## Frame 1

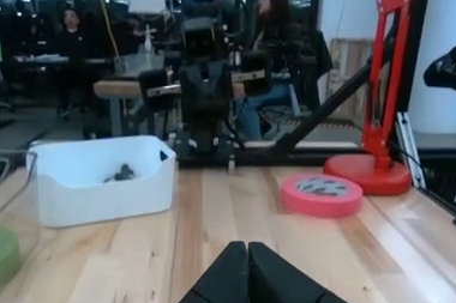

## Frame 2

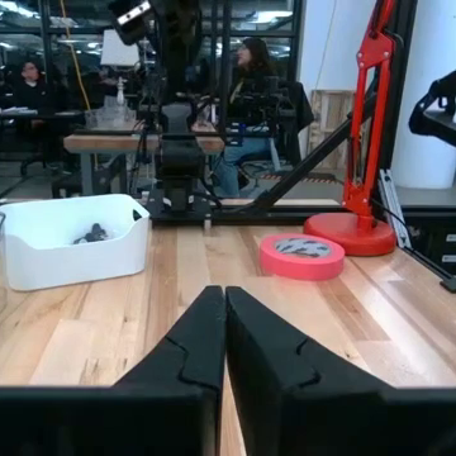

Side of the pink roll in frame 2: right.
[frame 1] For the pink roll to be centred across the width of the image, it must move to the left.
